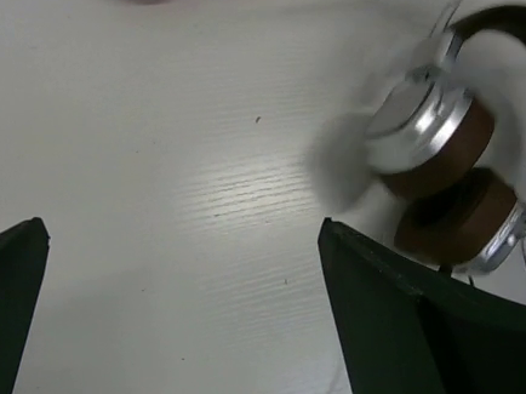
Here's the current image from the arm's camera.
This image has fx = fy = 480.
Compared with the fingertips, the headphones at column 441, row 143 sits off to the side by 14.7 cm right.
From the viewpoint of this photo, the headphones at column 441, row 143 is 27.6 cm away.
